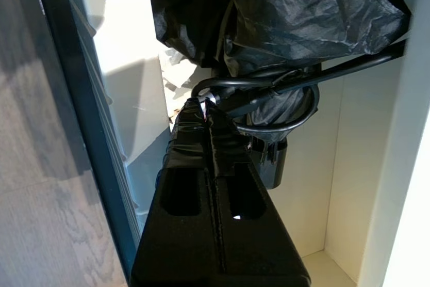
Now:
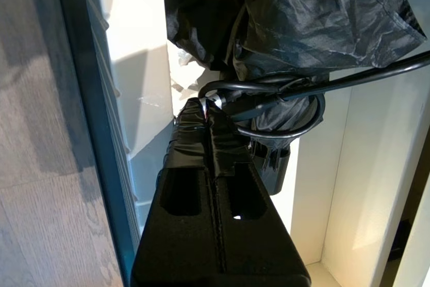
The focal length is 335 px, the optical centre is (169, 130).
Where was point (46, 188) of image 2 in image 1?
[22, 197]
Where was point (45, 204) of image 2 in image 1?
[21, 214]
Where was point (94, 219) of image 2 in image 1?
[74, 227]
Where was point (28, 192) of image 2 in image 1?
[3, 203]
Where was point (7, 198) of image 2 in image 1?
out of view
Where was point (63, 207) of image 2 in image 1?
[41, 216]
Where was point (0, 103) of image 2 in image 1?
out of view
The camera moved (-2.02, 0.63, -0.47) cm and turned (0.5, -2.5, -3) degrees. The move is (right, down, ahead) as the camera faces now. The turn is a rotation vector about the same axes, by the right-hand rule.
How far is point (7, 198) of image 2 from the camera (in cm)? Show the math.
In image 1: out of view, so can't triangulate
Depth: about 60.9 cm
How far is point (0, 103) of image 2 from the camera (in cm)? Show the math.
In image 1: out of view, so can't triangulate
Depth: about 56.1 cm
